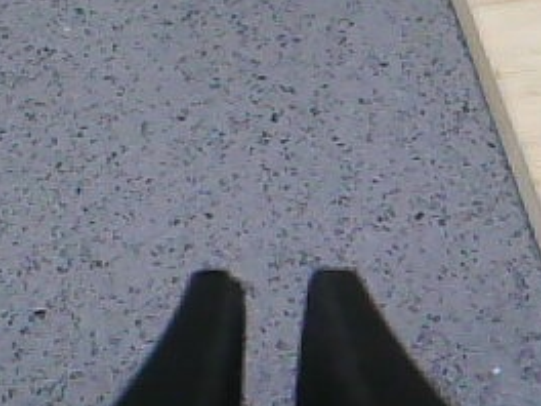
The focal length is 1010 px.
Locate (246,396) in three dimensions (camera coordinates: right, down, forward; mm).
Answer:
(-7, 56, 312)

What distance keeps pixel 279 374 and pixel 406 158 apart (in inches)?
3.42

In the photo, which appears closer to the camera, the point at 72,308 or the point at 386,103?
the point at 72,308

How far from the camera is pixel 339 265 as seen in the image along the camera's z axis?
33.2cm

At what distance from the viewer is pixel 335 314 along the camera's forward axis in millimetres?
102

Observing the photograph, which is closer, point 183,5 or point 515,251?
point 515,251

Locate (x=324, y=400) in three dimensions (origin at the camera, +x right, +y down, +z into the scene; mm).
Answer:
(5, 18, 97)

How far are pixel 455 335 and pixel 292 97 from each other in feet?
0.332

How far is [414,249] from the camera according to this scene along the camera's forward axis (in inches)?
13.16

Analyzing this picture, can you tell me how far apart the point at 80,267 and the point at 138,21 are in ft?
0.333

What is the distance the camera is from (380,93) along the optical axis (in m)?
0.363

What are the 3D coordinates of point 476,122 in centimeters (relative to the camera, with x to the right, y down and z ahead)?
(7.3, -2.9, 35.8)

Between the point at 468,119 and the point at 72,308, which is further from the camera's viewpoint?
the point at 468,119

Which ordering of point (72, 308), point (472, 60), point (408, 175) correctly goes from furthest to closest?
point (472, 60) > point (408, 175) > point (72, 308)

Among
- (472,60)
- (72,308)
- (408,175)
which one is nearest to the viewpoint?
(72,308)

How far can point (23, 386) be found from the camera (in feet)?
1.031

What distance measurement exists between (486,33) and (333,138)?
0.217ft

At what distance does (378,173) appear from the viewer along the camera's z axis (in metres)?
0.348

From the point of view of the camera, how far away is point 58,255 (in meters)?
0.334

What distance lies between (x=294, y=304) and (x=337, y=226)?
3.1cm

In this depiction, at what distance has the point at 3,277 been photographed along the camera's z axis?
33.0 centimetres

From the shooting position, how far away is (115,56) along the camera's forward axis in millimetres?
372

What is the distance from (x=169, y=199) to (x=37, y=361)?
66mm
